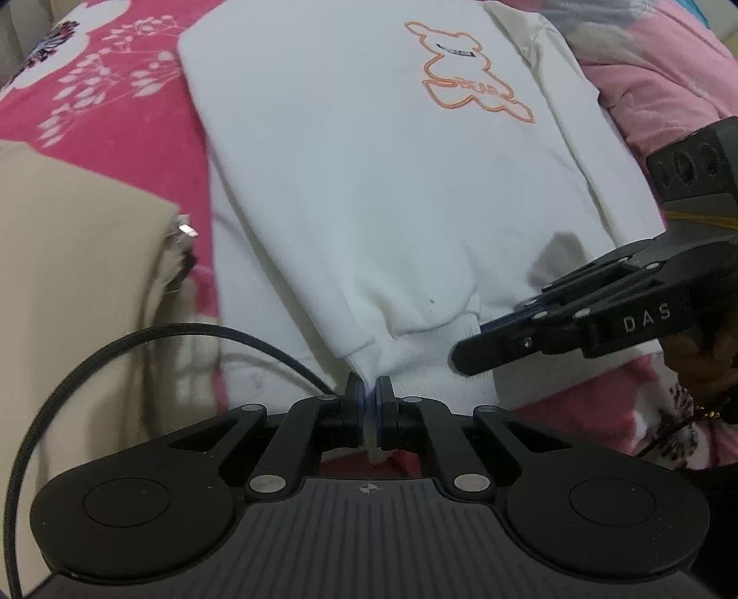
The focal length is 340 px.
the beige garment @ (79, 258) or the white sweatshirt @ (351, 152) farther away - The white sweatshirt
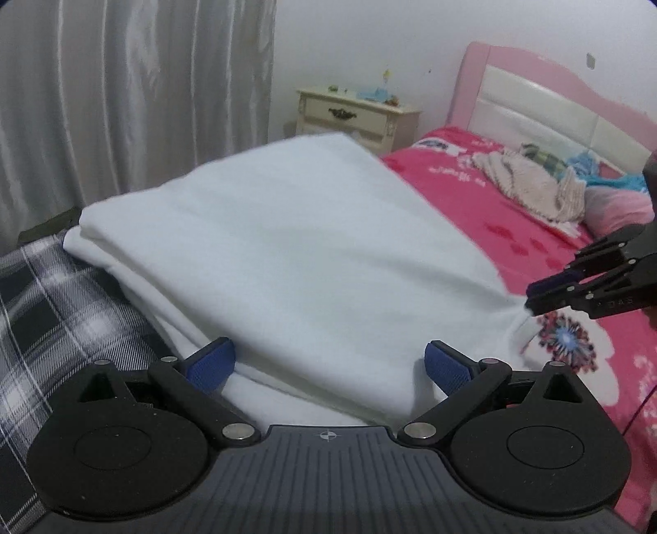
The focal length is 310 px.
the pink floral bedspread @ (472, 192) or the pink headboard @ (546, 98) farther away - The pink headboard
